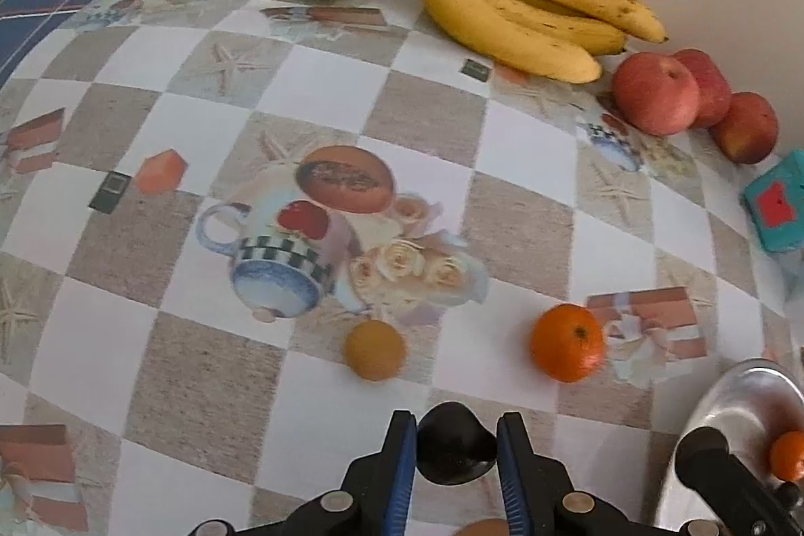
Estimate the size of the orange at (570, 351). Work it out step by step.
True size ≈ 3.6 cm
Endpoints: (547, 310), (585, 376)
Apparent size = √((585 − 547)² + (376 − 310)²) = 76 px
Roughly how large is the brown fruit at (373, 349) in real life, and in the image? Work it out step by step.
True size ≈ 2.5 cm
Endpoints: (347, 336), (402, 364)
Apparent size = √((402 − 347)² + (364 − 336)²) = 62 px
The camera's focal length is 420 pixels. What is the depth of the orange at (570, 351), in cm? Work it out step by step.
Depth = focal length × true size ÷ apparent size = 420 × 3.6 ÷ 76 = 19.9 cm
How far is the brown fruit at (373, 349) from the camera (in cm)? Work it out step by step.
Depth = focal length × true size ÷ apparent size = 420 × 2.5 ÷ 62 = 16.9 cm
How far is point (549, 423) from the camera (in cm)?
19.9
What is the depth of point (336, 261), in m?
0.190
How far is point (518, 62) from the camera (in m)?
0.257
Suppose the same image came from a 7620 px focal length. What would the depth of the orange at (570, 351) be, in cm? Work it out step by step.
Depth = focal length × true size ÷ apparent size = 7620 × 3.6 ÷ 76 = 360.9 cm
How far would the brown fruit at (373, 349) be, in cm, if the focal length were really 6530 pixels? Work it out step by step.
Depth = focal length × true size ÷ apparent size = 6530 × 2.5 ÷ 62 = 263.3 cm
